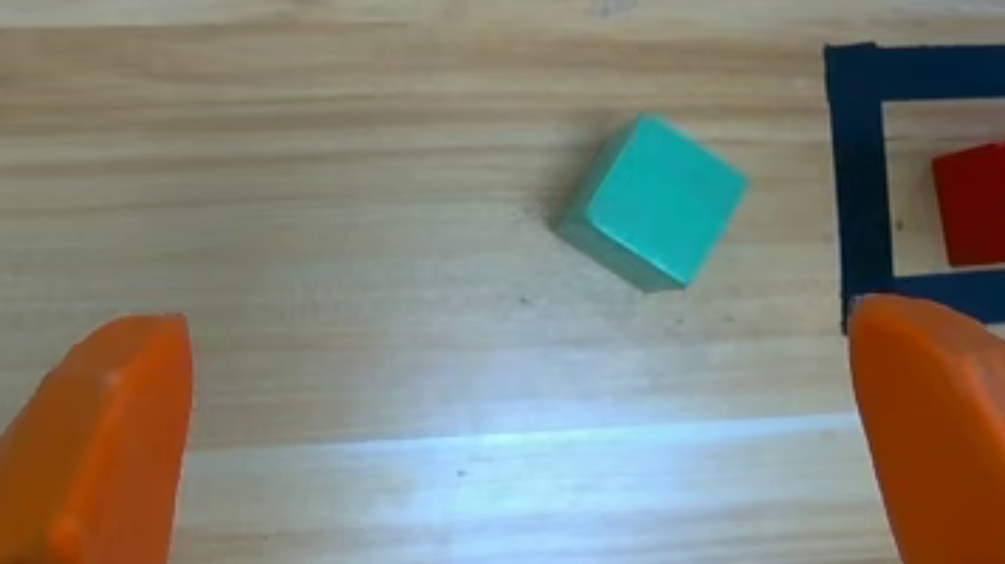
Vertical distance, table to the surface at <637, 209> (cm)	4.1
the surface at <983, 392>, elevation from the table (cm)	26.7
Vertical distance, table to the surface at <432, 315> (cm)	0.0
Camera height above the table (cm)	36.9
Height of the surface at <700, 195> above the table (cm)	4.1
